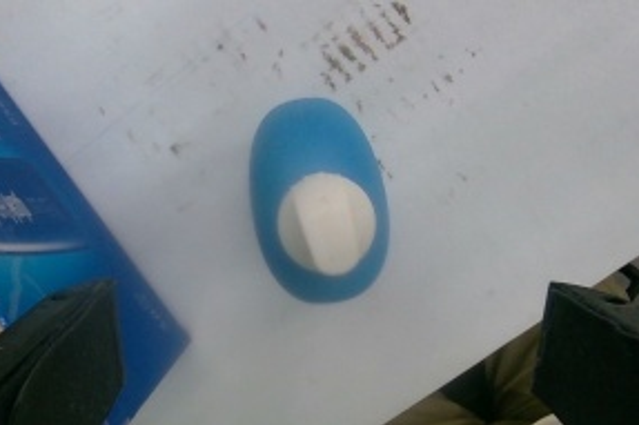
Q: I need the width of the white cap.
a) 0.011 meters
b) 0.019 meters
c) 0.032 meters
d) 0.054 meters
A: c) 0.032 meters
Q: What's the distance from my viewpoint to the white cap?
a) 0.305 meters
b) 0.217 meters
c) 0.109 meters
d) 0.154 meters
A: d) 0.154 meters
